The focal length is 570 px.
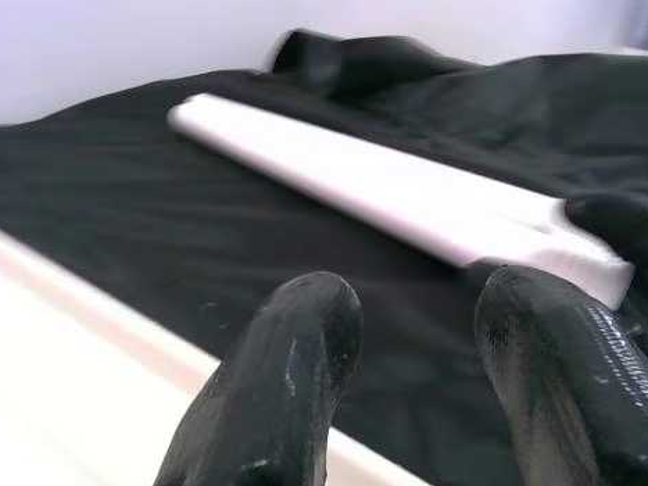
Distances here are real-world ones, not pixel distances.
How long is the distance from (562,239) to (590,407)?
0.755 feet

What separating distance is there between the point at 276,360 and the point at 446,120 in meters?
0.512

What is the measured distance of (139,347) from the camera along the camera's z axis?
24.0cm

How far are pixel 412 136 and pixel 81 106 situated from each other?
0.314 metres

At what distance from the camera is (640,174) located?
16.96 inches

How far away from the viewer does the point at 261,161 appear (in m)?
0.436

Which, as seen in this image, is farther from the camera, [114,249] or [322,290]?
[114,249]

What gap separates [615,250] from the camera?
0.798 ft

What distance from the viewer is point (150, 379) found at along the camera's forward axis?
22.6 centimetres

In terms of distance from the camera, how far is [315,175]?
15.62 inches

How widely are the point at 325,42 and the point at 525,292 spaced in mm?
560

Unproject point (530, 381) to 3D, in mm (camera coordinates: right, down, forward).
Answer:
(28, 18, 74)

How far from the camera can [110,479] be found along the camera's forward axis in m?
0.184

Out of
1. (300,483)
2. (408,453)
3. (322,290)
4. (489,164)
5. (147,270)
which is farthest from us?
(489,164)

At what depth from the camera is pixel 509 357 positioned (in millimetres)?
83

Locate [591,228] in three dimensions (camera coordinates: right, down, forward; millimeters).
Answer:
(126, -7, 258)

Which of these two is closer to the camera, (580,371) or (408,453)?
(580,371)

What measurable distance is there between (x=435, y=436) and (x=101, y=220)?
0.267m

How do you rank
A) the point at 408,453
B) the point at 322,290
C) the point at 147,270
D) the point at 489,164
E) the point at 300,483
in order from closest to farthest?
the point at 300,483 → the point at 322,290 → the point at 408,453 → the point at 147,270 → the point at 489,164

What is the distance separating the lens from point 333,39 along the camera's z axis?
57.9 centimetres

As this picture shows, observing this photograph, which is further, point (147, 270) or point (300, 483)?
point (147, 270)

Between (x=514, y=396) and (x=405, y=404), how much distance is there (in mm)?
149

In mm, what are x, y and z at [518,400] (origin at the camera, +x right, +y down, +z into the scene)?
(28, 23, 80)
